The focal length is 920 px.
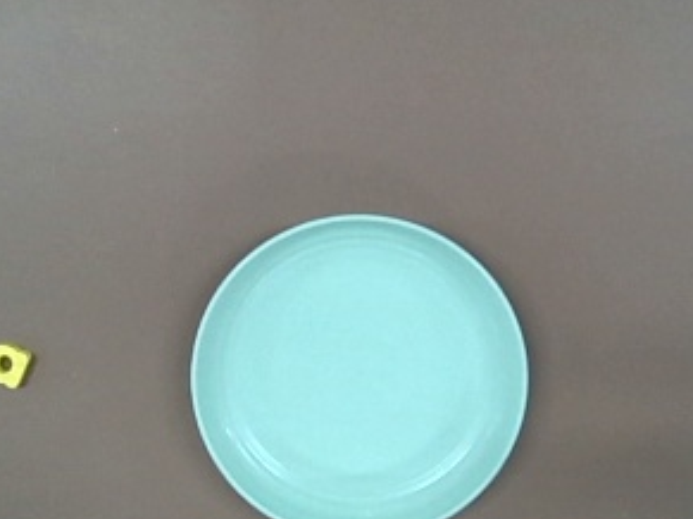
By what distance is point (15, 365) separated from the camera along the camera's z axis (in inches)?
22.46

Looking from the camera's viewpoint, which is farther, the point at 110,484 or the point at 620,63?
the point at 110,484

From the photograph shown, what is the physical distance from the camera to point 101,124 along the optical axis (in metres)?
0.56

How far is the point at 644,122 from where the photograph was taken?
544 mm

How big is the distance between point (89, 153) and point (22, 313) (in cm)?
10.8

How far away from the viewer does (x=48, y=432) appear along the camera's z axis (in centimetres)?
58.1

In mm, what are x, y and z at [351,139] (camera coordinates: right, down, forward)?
(3, -72, 551)

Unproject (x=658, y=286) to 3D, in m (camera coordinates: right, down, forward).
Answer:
(0.189, 0.016, 0.556)

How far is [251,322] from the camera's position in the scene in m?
0.56

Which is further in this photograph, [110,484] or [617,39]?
[110,484]

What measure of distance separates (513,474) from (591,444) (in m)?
0.05

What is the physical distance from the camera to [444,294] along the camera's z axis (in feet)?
1.82

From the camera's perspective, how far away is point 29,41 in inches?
21.66

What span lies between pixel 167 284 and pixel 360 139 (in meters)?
0.15

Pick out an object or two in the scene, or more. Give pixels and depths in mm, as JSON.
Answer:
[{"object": "green plate", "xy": [360, 379], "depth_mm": 565}, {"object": "yellow rounded letter", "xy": [8, 367], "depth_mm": 576}]

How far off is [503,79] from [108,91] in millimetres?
236

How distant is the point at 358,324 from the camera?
0.56 metres
